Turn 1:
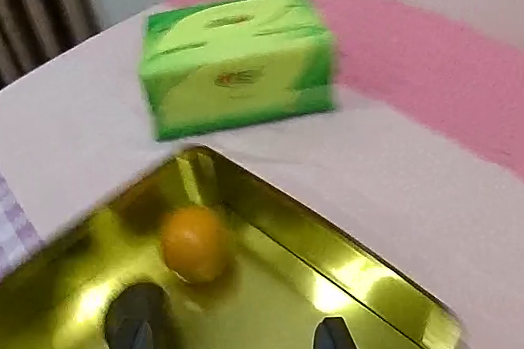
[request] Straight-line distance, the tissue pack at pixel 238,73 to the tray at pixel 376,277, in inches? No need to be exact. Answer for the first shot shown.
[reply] 7 inches
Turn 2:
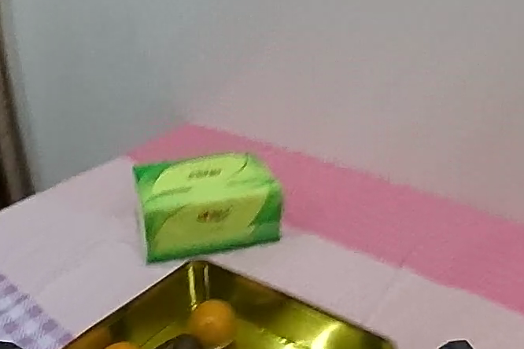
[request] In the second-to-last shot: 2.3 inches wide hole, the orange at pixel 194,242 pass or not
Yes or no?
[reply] Yes
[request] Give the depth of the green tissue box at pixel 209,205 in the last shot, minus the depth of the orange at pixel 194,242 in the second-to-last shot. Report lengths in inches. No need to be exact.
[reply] 8 inches
